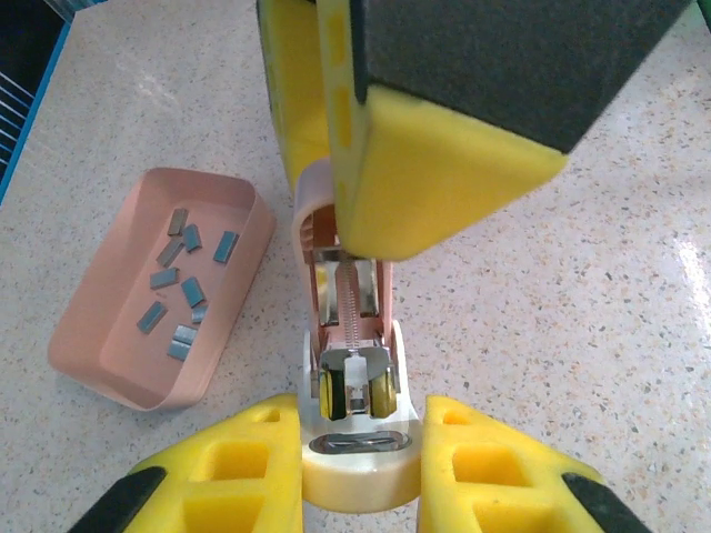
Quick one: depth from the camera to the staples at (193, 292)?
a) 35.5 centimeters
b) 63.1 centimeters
a) 35.5 centimeters
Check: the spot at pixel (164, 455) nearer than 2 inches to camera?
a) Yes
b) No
b) No
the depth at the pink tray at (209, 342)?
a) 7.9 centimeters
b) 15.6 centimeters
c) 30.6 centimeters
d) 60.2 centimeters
c) 30.6 centimeters
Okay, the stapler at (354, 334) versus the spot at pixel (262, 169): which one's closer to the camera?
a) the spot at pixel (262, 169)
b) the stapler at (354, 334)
b) the stapler at (354, 334)
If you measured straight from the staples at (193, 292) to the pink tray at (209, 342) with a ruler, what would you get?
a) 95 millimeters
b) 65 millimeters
b) 65 millimeters
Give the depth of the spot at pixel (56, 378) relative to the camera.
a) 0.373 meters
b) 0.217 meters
a) 0.373 meters
